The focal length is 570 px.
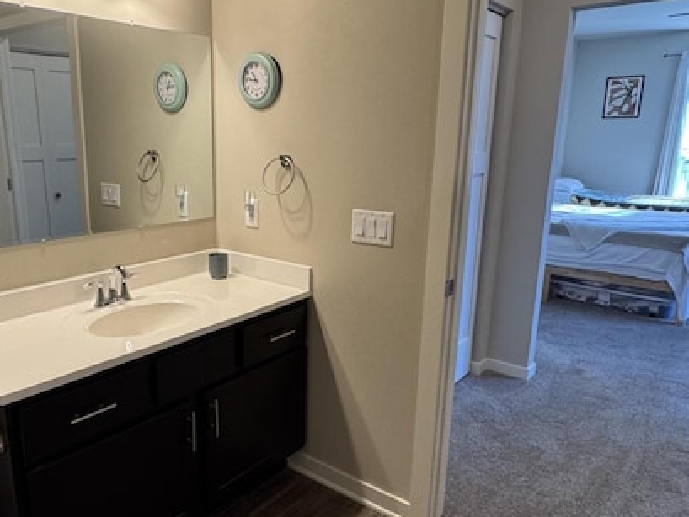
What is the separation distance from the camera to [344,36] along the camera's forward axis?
6.36ft

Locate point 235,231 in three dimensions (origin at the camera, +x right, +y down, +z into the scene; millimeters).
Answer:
(-473, -114, 2395)

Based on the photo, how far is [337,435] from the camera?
7.38 ft

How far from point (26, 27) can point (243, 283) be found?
1.16 meters

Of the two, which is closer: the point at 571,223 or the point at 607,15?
the point at 571,223

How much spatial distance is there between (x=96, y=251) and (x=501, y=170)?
2.25 meters

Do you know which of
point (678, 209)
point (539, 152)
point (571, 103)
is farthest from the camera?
point (571, 103)

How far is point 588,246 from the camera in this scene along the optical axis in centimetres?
481

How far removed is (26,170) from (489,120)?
2343mm

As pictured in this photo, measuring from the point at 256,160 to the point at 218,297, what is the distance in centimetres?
58

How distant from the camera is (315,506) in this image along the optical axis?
218cm

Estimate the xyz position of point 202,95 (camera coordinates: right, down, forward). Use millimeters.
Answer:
(-580, -664, 2278)

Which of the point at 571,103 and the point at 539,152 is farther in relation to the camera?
the point at 571,103

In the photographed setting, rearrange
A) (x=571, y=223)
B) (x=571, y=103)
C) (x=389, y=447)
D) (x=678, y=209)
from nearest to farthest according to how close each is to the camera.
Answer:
(x=389, y=447) < (x=571, y=223) < (x=678, y=209) < (x=571, y=103)

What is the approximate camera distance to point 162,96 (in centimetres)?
216

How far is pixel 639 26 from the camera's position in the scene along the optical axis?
6.72 metres

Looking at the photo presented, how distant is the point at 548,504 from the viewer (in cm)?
231

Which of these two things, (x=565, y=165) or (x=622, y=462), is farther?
(x=565, y=165)

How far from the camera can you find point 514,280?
3.40 m

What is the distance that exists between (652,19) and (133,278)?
6.26m

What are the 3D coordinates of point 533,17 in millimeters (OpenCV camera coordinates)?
(967, -1256, 3170)

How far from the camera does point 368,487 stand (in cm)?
220

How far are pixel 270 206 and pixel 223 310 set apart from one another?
1.76 ft
